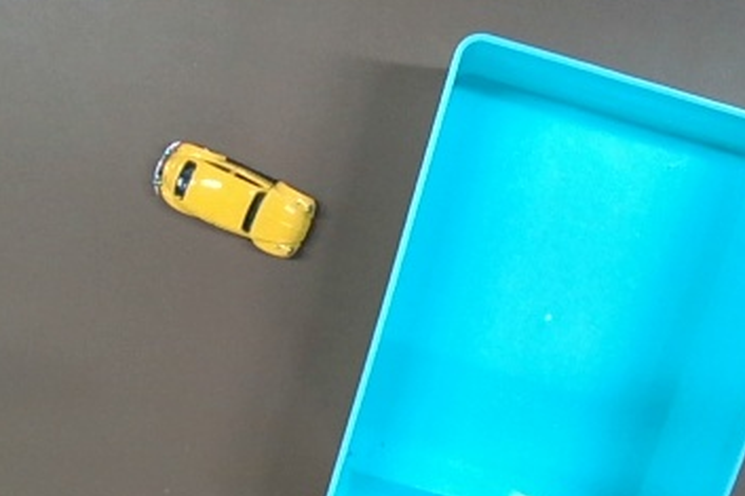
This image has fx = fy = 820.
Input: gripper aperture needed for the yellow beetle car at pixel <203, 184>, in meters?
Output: Approximately 0.044 m.
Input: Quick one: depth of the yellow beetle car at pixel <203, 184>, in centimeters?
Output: Estimated at 54.0 cm.
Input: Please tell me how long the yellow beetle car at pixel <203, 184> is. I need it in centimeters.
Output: Best guess, 11.1 cm.
